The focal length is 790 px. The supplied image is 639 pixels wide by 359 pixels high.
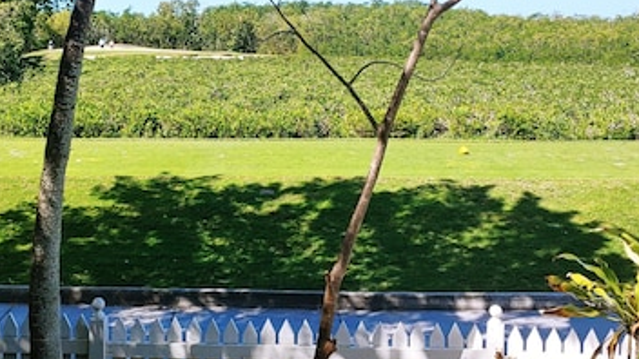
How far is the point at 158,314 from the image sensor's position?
24.9ft

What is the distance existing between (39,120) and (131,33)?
6.44m

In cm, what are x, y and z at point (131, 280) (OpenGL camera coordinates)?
(-198, -106, -828)

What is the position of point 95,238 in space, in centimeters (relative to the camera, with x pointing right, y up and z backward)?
(-266, -70, -925)

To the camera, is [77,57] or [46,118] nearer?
[77,57]

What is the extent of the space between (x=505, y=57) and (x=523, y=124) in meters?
5.29

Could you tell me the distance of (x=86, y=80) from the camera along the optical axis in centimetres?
1841

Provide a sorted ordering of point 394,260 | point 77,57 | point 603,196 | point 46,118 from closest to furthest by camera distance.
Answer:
point 77,57
point 394,260
point 603,196
point 46,118

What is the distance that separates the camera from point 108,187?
35.5 ft

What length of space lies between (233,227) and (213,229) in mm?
244

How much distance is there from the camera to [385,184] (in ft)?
36.7

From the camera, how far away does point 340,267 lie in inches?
99.4

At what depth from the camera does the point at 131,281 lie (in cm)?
825

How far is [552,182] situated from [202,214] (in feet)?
16.1

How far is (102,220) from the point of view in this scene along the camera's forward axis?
383 inches

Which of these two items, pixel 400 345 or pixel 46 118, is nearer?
pixel 400 345

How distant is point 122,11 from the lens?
21.9 m

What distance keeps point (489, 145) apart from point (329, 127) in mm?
3408

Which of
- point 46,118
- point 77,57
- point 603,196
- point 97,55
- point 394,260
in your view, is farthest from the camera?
point 97,55

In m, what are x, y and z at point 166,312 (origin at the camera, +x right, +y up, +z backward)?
(-1.49, -1.29, -7.69)

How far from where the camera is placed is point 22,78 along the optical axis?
16.8 metres

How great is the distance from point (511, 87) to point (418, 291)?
11.5 meters

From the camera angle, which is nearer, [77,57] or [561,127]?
[77,57]
